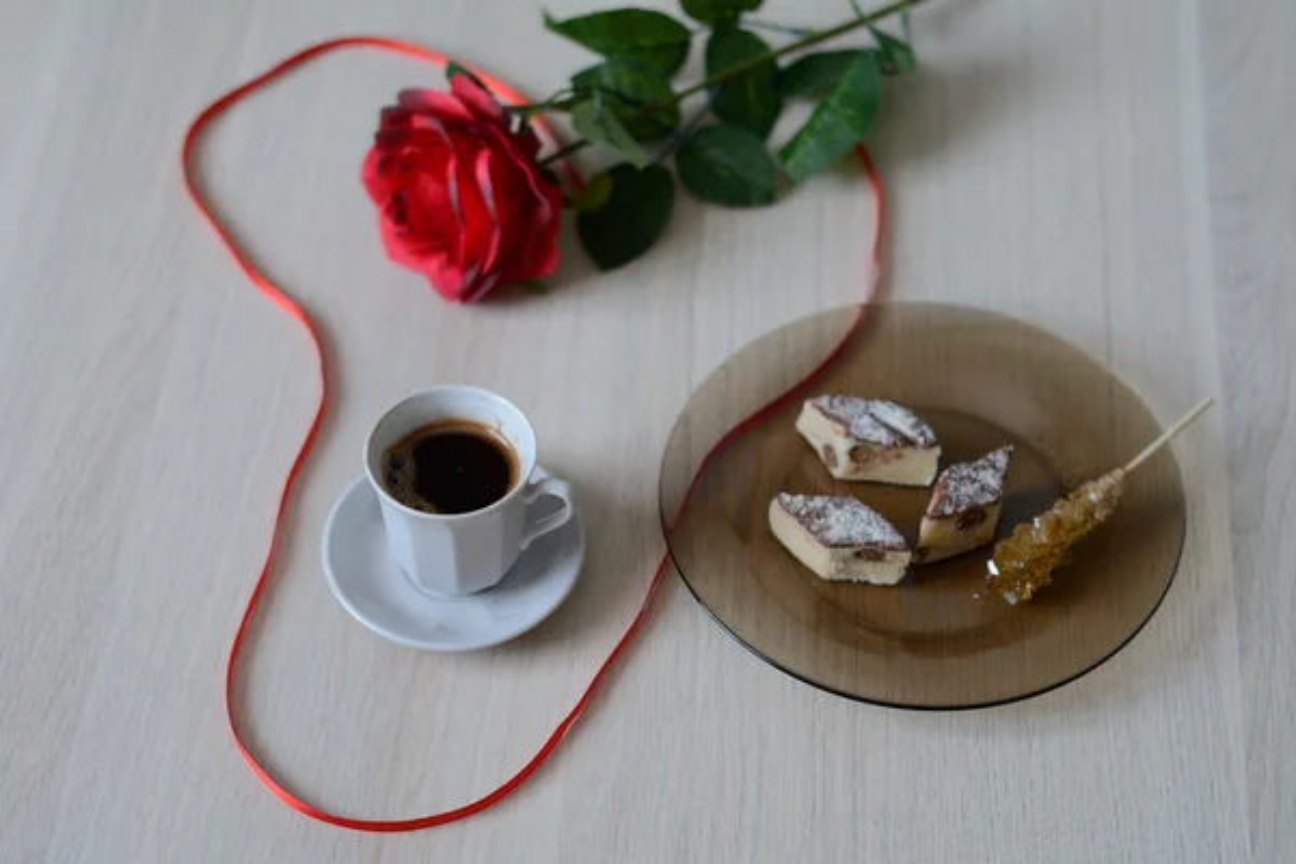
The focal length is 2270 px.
Can you estimate how far the white coffee cup at pixel (476,530) is from the red rose at pixel (463,191)?
About 7.8 inches, straight-line.
How far away from the viewer does the white saucer sit?
Estimated at 38.6 inches.
Say how far the wooden skewer at pixel (1167,435) is from the white saucer at pixel (441,614).
Close to 13.0 inches.
For this image, determine the depth of the red rose.
Depth: 42.0 inches.
Find the depth of the brown glass plate.
39.0 inches.
Any idea how far the brown glass plate at pixel (947,595) is from the surface at (795,340)?
Around 6.0 inches.
How far from the surface at (891,670) is the surface at (139,700)?
Straight line: 12.6 inches.
Give me the depth of the white coffee cup.
The camera is 37.2 inches from the white coffee cup.
